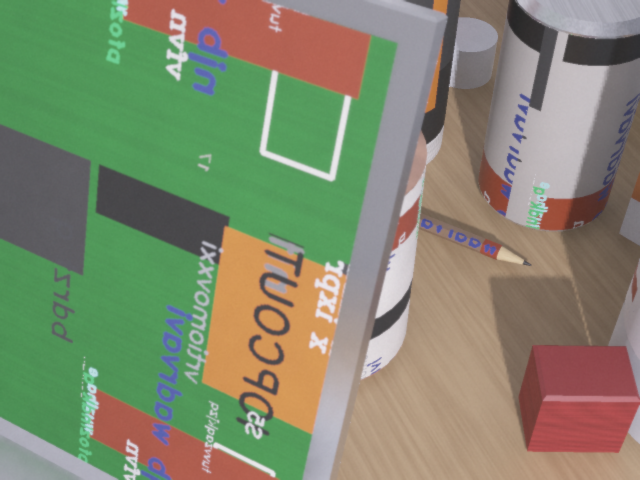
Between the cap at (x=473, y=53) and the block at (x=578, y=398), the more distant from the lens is the cap.
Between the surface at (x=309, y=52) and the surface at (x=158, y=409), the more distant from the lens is the surface at (x=158, y=409).
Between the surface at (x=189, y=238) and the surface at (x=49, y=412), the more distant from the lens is the surface at (x=49, y=412).
